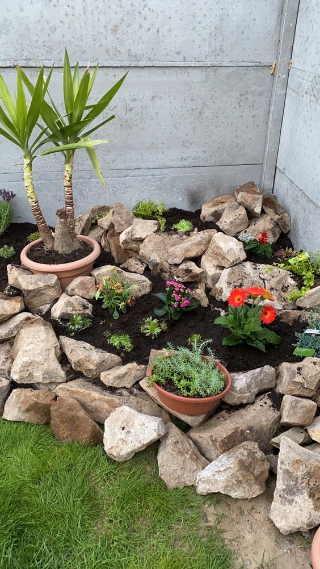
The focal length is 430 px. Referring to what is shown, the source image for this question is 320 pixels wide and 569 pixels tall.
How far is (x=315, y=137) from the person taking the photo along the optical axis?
12.1ft

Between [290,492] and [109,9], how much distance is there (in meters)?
4.00

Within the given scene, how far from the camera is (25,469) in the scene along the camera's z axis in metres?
2.50

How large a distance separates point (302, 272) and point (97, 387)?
191cm

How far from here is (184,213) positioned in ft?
15.1

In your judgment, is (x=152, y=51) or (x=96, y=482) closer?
(x=96, y=482)

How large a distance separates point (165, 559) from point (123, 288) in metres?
1.86

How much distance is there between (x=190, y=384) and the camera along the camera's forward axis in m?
2.58

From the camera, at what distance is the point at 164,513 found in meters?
2.31

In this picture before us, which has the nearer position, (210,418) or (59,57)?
(210,418)

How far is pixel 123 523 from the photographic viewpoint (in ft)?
7.40

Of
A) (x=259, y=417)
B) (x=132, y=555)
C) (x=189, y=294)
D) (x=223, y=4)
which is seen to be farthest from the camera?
(x=223, y=4)

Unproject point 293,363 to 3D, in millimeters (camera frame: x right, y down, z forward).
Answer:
(868, 514, 2803)

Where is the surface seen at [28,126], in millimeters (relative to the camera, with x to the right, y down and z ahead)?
(-976, -1174, 3205)

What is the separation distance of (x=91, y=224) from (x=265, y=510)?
3.00 metres

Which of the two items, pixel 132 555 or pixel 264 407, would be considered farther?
pixel 264 407

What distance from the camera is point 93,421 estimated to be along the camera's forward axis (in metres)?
2.66

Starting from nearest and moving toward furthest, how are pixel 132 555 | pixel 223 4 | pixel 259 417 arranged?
1. pixel 132 555
2. pixel 259 417
3. pixel 223 4

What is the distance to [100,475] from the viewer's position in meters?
2.49

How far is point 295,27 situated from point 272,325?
2809 mm

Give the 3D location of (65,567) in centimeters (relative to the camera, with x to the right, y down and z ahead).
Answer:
(-45, 135, 207)

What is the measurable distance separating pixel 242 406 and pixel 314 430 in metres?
0.46

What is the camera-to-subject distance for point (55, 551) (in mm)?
2133
